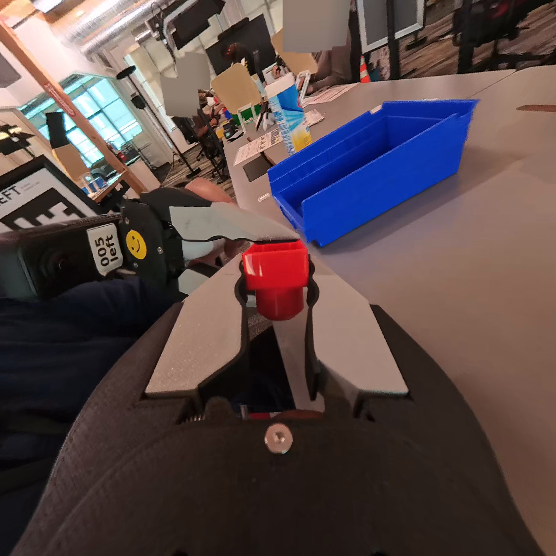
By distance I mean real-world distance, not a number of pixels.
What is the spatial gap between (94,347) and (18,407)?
0.089m

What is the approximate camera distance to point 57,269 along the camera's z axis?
0.153 metres

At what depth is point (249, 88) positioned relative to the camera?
1.461 meters

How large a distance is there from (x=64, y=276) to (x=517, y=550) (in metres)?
0.225

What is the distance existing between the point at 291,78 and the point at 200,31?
3.472ft

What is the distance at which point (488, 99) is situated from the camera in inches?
20.48

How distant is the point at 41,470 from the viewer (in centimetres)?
21.0

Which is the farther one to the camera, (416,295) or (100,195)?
(100,195)

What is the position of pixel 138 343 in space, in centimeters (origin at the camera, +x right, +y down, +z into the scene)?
(-4.6, 2.1, 7.6)

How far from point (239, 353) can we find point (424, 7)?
1.509 m

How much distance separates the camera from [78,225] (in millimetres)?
172

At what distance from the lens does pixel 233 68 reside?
139.0 cm

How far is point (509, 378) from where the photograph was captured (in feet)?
0.637

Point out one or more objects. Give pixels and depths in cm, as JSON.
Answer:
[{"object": "yellow smiley sticker", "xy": [135, 244], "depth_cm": 20.5}]

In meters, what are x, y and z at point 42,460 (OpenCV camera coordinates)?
(-0.217, 0.168, 0.215)

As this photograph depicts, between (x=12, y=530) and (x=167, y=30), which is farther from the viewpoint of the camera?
(x=167, y=30)

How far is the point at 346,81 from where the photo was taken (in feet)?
5.605

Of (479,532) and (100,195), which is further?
(100,195)
